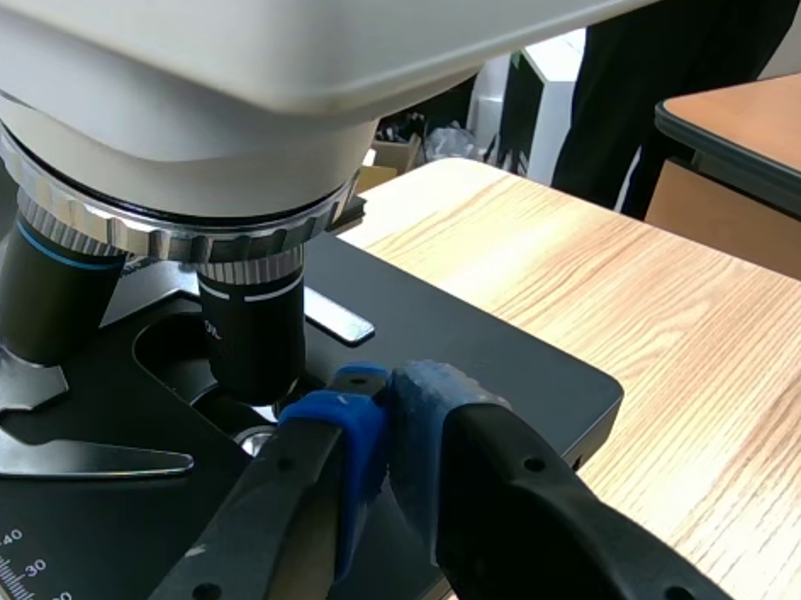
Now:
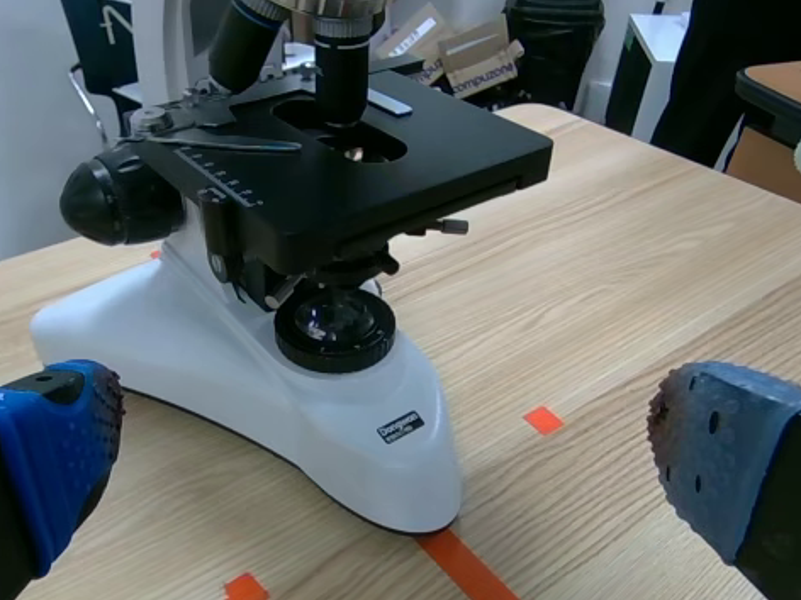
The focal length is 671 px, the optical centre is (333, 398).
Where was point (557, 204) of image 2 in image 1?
[507, 295]
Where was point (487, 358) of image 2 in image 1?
hidden
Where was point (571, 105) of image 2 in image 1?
[464, 123]
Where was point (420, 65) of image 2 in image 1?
[361, 207]
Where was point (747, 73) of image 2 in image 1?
[666, 107]
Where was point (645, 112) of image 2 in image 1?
[543, 132]
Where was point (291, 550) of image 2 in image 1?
out of view
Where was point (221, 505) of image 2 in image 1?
out of view
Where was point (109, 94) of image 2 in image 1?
out of view
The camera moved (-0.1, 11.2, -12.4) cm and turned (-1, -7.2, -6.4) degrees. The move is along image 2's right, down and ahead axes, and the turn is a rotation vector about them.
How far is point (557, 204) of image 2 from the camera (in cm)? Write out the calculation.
Match in image 1: (507, 295)
Lens distortion: small
Without the rotation = (507, 295) rotated by (1, 7.2, 6.4) degrees = (613, 304)
Disparity in y = 304 - 204 = 100 px
Pixels from centre = 304 - 398 = -94 px
Depth = (focal length × move down - pixels from centre × move ahead) / disparity = (671 × 11.2 - (-94) × (-12.4)) / 100 = (7515.2 - 1165.6) / 100 = 6349.6 / 100 = 63.5 cm
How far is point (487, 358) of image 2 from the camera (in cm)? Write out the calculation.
Match in image 1: hidden, so can't triangulate
Depth by eye ≈ 46.4 cm
